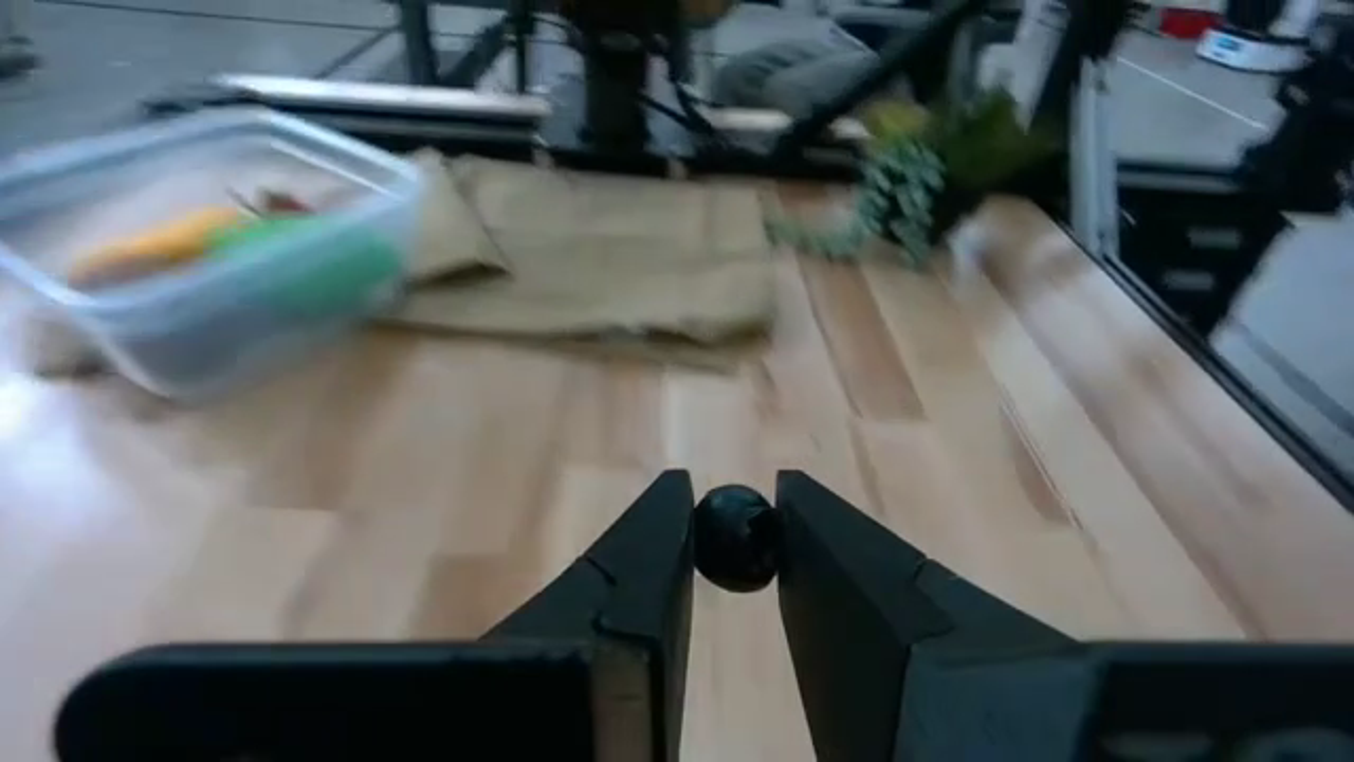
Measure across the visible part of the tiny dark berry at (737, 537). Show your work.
Physical span ≈ 1.5 cm
Edge pixels: (737, 485), (737, 591)
Span in pixels = 591 − 485 = 106 px
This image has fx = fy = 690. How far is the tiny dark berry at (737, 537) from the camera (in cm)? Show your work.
Distance from the camera = focal length × physical span / span in pixels = 690 × 1.5 / 106 = 9.8 cm
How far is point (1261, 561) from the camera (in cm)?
28.2
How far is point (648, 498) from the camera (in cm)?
9.4
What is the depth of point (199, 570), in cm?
24.3
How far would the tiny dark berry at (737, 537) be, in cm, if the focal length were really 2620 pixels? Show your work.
Distance from the camera = focal length × physical span / span in pixels = 2620 × 1.5 / 106 = 37.1 cm
